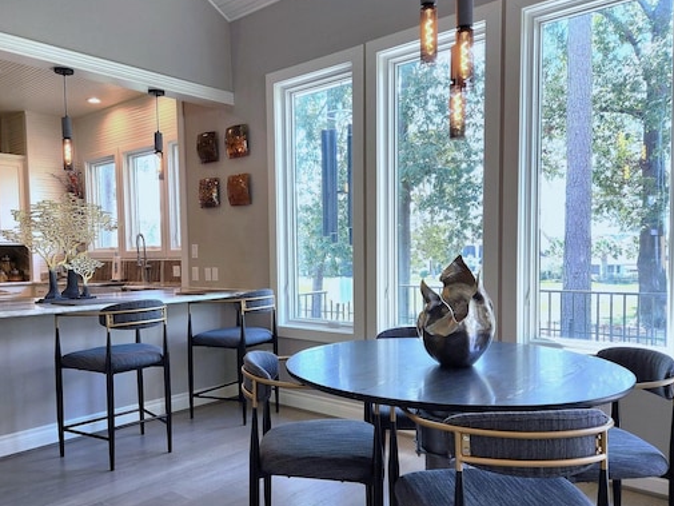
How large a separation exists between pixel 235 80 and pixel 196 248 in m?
1.53

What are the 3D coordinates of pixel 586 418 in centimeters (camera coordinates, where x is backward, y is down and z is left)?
(-128, 41, -61)

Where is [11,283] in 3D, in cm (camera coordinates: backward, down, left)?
(-610, 38, 400)

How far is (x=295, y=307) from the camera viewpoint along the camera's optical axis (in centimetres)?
417

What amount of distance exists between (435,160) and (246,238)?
1776 millimetres

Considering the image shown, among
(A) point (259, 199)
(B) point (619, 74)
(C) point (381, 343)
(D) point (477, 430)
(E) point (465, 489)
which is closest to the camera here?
(D) point (477, 430)

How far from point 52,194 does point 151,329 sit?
3.82m

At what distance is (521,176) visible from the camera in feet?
9.83

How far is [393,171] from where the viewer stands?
3600 millimetres

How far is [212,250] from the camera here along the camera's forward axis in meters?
4.63

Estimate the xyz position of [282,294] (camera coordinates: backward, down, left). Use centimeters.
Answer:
(-416, 34, 45)

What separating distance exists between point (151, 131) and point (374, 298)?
3637mm

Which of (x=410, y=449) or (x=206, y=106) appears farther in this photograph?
(x=206, y=106)

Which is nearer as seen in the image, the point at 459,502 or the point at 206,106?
the point at 459,502

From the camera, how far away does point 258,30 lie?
426cm

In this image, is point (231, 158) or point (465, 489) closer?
point (465, 489)

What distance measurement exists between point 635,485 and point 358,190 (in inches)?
93.1

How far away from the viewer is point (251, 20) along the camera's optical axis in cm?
430

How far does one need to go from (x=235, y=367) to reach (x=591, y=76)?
3332 mm

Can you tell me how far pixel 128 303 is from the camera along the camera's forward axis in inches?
116

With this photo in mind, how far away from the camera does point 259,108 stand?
14.0 feet

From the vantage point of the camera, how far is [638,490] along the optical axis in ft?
8.68

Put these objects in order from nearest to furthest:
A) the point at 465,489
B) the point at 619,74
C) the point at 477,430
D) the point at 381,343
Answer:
the point at 477,430 → the point at 465,489 → the point at 381,343 → the point at 619,74
